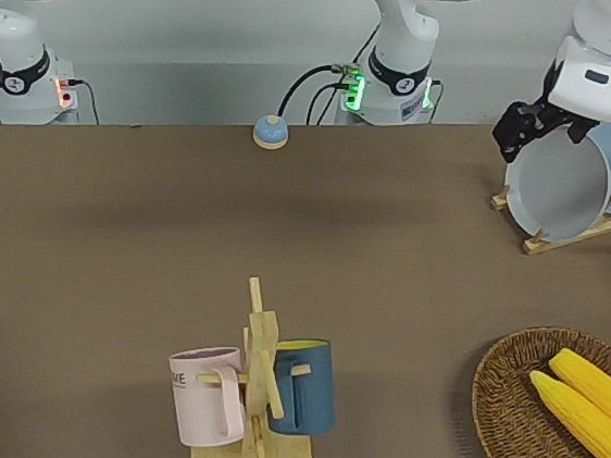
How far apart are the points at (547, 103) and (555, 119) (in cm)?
3.0
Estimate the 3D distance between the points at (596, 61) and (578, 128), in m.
0.199
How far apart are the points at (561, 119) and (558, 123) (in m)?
0.006
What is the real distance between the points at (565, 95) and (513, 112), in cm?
10.5
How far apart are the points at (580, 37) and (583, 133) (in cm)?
21.3
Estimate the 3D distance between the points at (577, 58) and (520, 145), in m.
0.156
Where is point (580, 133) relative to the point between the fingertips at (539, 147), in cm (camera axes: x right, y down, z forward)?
4.3, -1.5, -1.7
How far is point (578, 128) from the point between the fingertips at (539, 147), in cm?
4.9
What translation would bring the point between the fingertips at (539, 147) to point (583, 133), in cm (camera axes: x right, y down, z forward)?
4.4, -1.4, -2.2
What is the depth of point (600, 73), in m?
0.655
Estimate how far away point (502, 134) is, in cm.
80.3
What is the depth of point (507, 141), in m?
0.788
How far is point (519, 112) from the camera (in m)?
0.760
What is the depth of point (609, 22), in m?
0.622
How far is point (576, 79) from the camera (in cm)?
65.8
